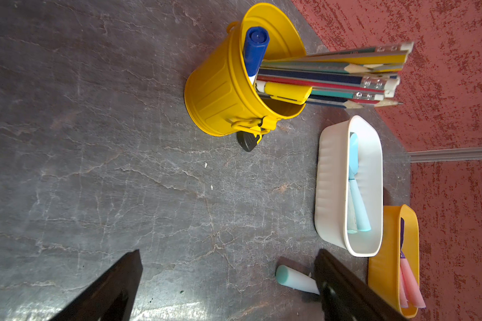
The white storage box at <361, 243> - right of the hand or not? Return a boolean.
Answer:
True
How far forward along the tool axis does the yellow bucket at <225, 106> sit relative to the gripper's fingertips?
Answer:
I'd say 117 mm.
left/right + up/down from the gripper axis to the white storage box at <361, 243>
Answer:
Move 276 mm right and 235 mm down.
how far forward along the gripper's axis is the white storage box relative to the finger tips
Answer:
The white storage box: 198 mm.
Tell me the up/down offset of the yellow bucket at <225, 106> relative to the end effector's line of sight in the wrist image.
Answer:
45 mm up in the tool frame.
